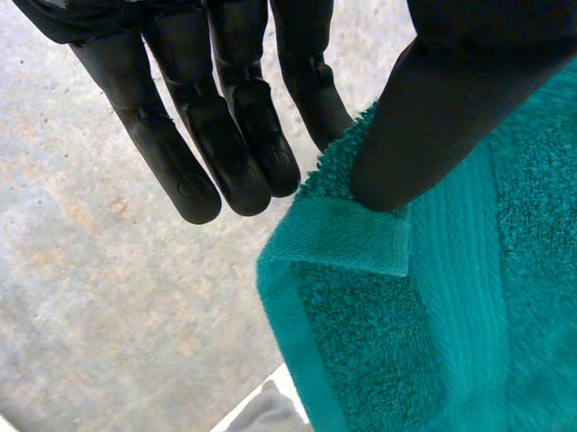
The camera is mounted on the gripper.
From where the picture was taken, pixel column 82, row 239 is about 491 millimetres away.
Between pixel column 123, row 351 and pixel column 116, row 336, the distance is 26 millimetres.
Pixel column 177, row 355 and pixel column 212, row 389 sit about 84 millimetres from each other.
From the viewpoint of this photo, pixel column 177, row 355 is 542 millimetres away.
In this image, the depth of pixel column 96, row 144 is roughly 480 millimetres.
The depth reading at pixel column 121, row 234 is 502 millimetres.
